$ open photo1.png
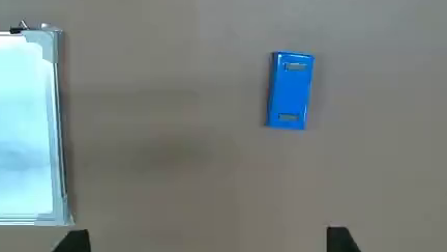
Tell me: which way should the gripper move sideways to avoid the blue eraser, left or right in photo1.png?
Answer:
left
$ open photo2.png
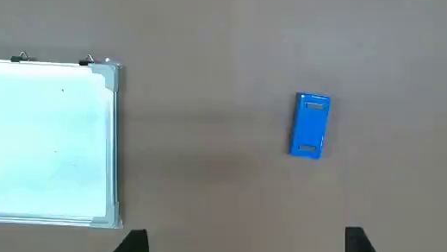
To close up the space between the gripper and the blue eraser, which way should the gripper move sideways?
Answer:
right
